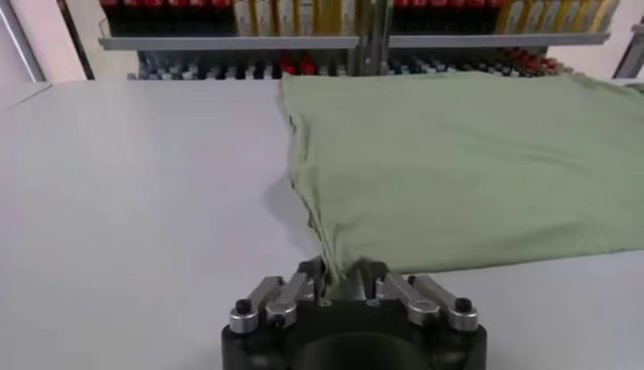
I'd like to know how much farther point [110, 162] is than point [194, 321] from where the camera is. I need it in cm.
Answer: Along the viewing axis, point [110, 162] lies beyond point [194, 321] by 14.4 cm.
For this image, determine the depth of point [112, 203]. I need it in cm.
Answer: Point [112, 203] is at a depth of 29.1 cm.
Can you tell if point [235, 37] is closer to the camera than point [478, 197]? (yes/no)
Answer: no
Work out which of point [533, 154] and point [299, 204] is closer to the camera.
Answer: Of point [533, 154] and point [299, 204], nearest the camera position is point [299, 204].
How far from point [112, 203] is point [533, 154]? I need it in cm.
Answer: The straight-line distance between point [533, 154] and point [112, 203] is 42.5 cm.
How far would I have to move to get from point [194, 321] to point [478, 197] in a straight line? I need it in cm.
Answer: The distance separating point [194, 321] and point [478, 197] is roughly 24.8 cm.
